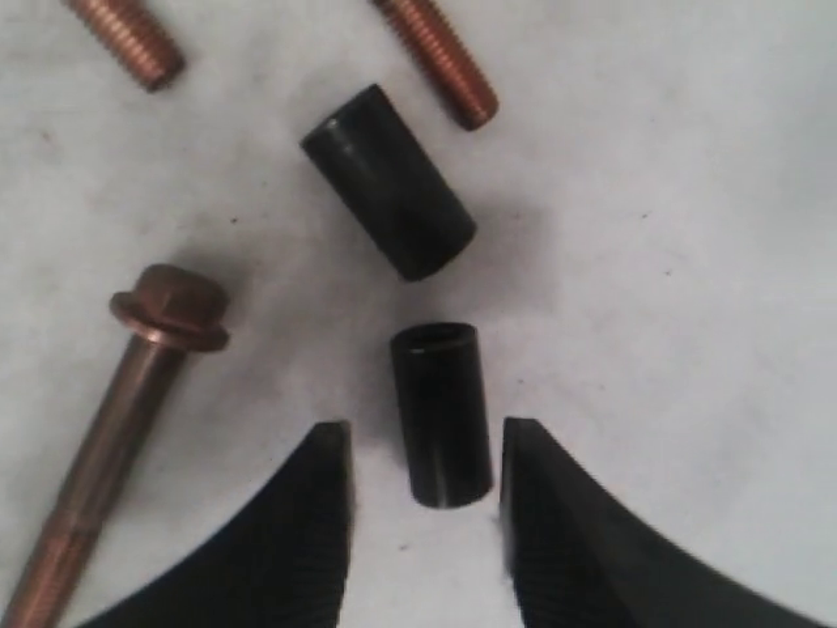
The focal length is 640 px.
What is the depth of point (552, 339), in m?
0.15
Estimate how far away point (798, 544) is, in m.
0.19
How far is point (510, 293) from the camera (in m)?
0.15
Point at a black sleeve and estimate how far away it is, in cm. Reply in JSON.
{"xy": [442, 416], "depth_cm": 12.6}
